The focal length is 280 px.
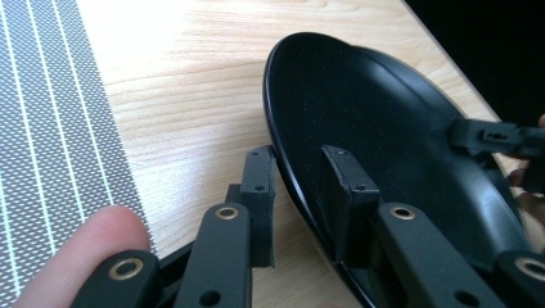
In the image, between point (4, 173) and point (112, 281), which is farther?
point (4, 173)

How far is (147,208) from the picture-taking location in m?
0.142

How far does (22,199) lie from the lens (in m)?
0.121

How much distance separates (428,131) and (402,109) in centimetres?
2.7

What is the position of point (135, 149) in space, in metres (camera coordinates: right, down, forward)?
(-0.076, -0.003, 0.154)

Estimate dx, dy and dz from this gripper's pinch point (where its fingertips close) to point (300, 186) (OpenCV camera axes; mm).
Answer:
(0, 4, -18)

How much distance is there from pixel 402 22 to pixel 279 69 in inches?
14.02

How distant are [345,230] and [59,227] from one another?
12.3 centimetres

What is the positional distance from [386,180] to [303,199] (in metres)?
0.120

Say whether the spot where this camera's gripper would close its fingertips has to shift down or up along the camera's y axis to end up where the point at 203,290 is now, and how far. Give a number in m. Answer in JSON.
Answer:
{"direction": "down", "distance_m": 0.017}

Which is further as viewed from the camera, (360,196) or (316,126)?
(316,126)

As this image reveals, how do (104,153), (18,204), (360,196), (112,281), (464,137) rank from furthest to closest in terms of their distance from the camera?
1. (464,137)
2. (104,153)
3. (18,204)
4. (360,196)
5. (112,281)

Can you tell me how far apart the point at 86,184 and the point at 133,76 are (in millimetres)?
75

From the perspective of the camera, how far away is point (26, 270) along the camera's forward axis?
0.364 feet

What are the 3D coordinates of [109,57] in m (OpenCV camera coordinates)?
(-0.102, -0.061, 0.174)

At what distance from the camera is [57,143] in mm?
138

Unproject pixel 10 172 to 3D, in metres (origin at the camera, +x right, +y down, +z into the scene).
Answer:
(-0.117, 0.008, 0.124)

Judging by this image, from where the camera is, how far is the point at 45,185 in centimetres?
12.7

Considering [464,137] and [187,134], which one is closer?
[187,134]

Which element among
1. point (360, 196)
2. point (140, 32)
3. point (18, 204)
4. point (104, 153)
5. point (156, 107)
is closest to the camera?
point (360, 196)

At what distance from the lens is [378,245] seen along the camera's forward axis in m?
0.072

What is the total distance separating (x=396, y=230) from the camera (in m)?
0.065

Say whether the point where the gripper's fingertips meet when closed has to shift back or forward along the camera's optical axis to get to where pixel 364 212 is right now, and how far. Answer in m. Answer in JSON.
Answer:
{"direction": "back", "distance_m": 0.036}

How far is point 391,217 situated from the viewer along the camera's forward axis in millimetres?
69

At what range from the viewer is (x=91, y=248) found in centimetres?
6.1

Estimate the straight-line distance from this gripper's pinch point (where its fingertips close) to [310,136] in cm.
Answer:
6.4

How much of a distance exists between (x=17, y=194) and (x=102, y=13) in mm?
131
